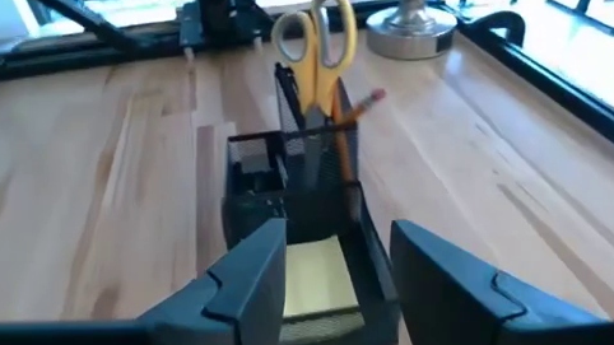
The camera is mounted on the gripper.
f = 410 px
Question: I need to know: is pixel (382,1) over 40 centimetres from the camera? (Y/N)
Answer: Y

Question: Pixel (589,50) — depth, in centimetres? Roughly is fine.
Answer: approximately 247 centimetres

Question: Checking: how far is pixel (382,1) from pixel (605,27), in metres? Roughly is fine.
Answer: approximately 2.79 metres

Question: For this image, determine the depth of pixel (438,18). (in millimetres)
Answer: approximately 592 millimetres

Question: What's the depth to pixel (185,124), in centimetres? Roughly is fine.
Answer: approximately 48 centimetres

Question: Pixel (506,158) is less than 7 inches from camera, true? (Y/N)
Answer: N

